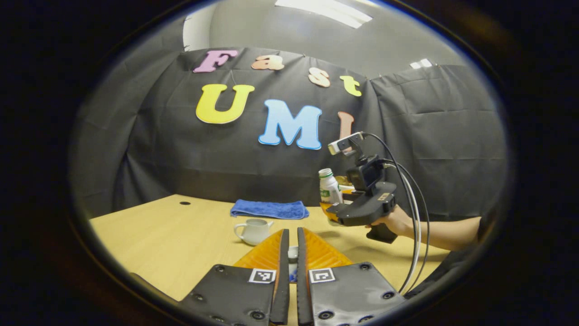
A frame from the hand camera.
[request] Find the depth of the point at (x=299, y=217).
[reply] 24.5 inches
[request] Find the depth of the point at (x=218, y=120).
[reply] 29.3 inches
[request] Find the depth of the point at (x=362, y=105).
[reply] 39.4 inches
